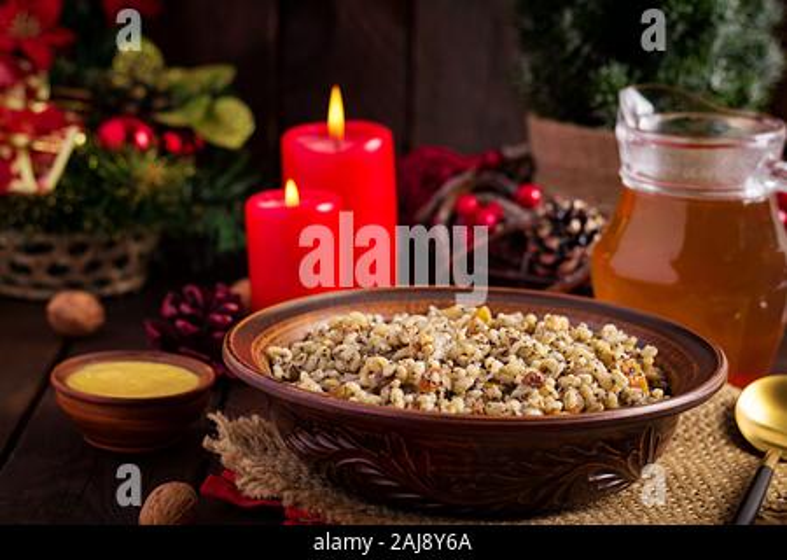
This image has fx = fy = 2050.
Input: I want to know how far the spot at (548, 182) is from the camera. No need to be exact.
Output: About 1.5 m.
Input: depth from camera for the walnut shell at (170, 504)
No need to be exact.
Output: About 1.0 m.
Input: Are the camera and the rustic bowl rim at (478, 419) more than 2 m apart? Write 1 for yes and 0 for no.
Output: 0
Input: What is the true 3D distance from the pine cone at (196, 322) to the walnut at (76, 314)? No need to be exact.
Output: About 0.1 m.
Input: What's the camera's distance to the walnut at (76, 314)? No need to be exact.
Output: About 1.4 m.
Input: Does the spot at (53, 280) fall at a range of less than 0.7 m from the camera? Write 1 for yes and 0 for no.
Output: 0
Input: Work out which of the spot at (410, 193) and the spot at (712, 272) is closer to the camera.
Output: The spot at (712, 272).
